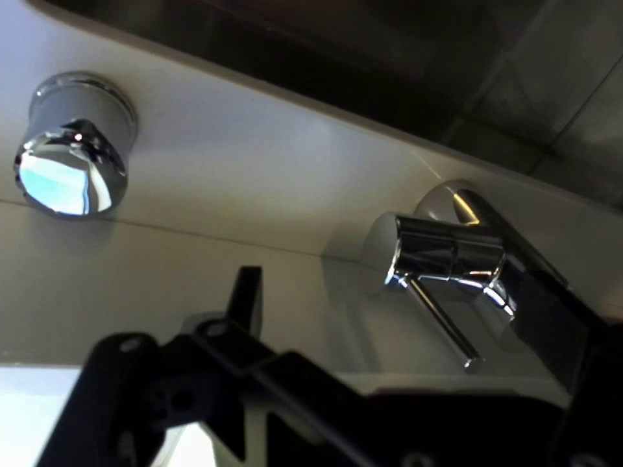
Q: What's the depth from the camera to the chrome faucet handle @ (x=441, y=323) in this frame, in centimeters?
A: 22.1
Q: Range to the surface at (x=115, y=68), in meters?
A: 0.217
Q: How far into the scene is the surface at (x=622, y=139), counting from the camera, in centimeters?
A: 53.5
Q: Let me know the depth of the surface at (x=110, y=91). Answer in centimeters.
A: 21.7
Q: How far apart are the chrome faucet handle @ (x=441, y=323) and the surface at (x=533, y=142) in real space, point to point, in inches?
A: 17.6
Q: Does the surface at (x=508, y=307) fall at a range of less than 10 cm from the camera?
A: No.
